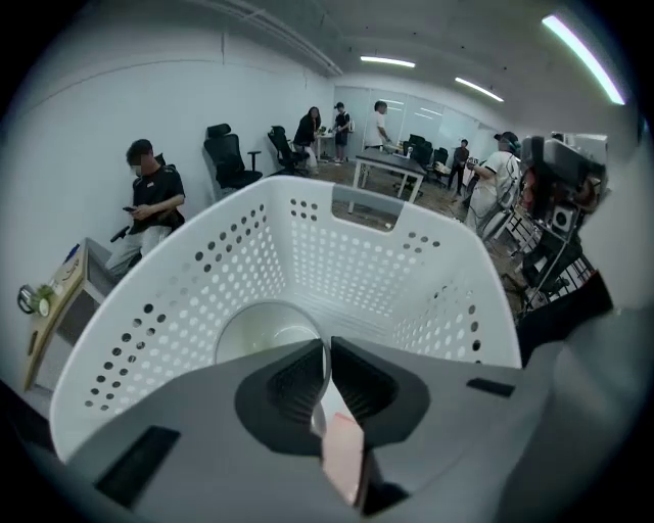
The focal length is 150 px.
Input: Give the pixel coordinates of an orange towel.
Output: not in this picture
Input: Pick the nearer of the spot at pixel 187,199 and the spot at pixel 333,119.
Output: the spot at pixel 187,199
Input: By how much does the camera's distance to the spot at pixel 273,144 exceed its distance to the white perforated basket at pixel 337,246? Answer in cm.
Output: about 239.8 cm
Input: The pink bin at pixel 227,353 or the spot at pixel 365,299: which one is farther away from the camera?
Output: no pink bin visible
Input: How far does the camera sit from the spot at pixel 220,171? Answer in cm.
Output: about 161.7 cm
